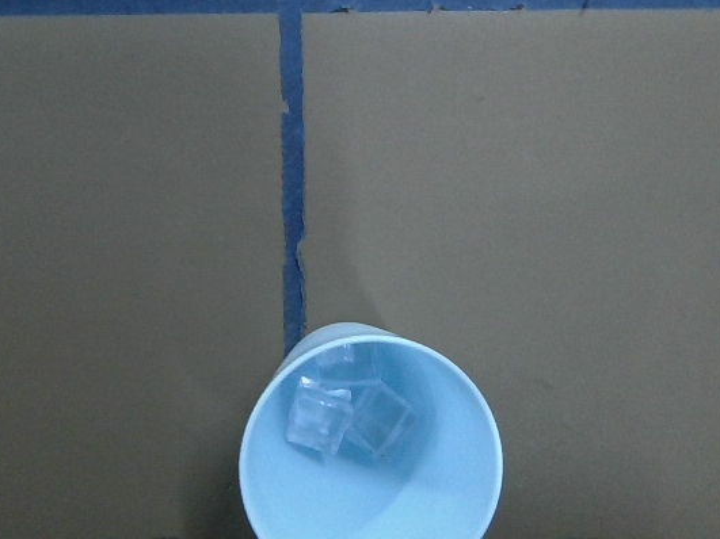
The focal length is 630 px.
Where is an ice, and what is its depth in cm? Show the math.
Location: (320, 416)
Endpoints: (311, 447), (329, 389)
Apparent span = sqrt((329 - 311)^2 + (447 - 389)^2) = 61 px
Actual span ≈ 2.4 cm
Depth = focal length * actual span / apparent span = 630 * 2.4 / 61 = 24.8 cm
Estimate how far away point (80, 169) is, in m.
0.260
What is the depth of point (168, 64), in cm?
26.1
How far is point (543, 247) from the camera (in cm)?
26.6
